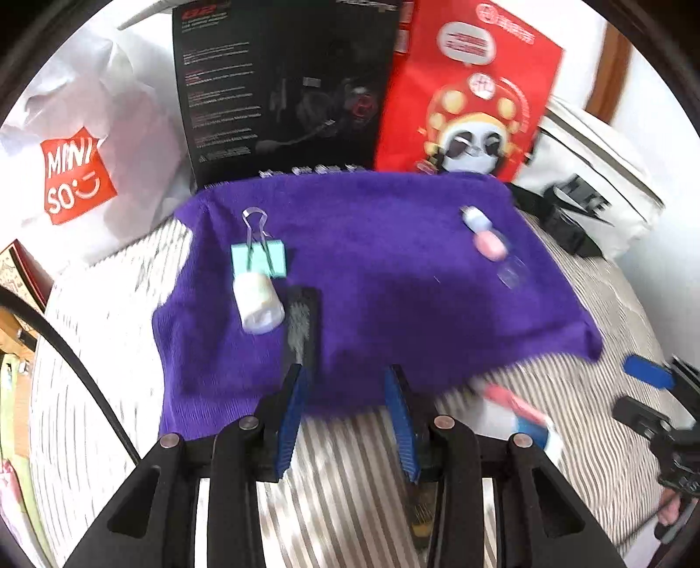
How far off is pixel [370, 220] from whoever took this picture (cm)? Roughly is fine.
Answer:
25
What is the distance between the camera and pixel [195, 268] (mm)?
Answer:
170
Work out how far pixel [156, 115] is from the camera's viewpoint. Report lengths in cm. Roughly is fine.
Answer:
15
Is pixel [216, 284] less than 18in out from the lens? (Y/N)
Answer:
Y
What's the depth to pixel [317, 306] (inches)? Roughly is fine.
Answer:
7
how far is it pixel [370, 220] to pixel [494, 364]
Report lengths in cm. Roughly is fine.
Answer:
17
